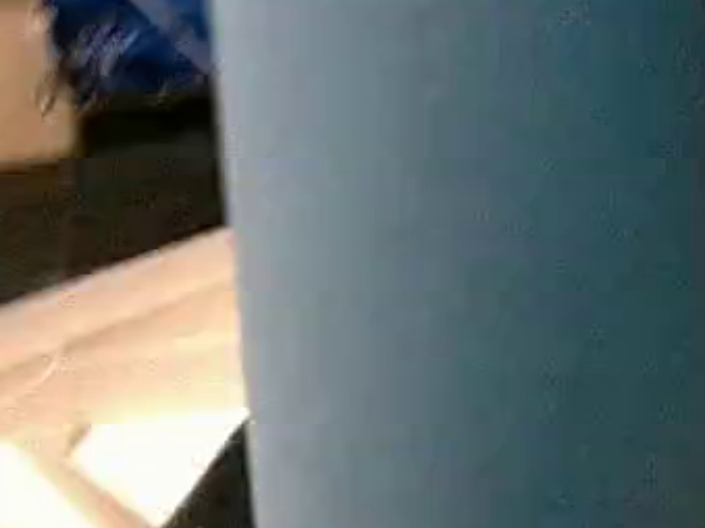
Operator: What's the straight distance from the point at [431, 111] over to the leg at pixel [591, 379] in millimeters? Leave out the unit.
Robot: 17
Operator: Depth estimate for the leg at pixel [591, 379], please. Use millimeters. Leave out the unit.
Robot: 45
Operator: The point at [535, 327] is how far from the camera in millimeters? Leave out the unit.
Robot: 45
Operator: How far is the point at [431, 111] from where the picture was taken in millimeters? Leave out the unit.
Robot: 44
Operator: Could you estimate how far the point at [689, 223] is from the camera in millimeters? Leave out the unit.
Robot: 41
